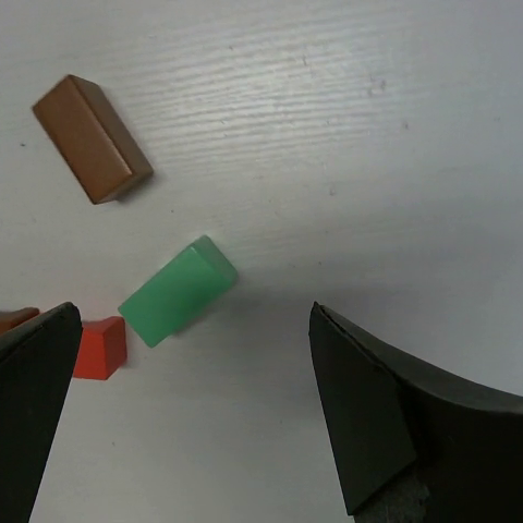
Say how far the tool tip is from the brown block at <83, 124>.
About 12.5 centimeters
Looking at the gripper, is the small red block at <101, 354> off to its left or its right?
Left
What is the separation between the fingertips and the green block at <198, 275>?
About 7.2 centimeters
